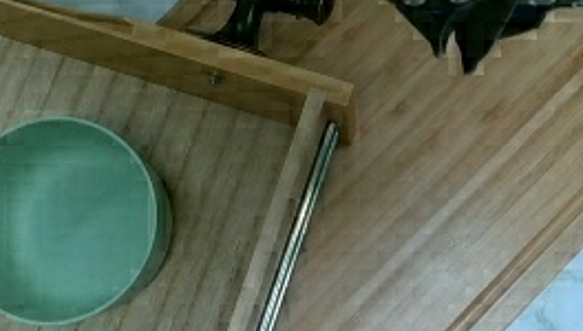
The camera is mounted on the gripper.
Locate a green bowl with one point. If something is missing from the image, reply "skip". (x=58, y=219)
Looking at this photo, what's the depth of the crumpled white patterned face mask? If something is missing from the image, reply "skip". skip
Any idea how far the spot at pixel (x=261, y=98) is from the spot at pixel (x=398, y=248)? approx 0.125 m
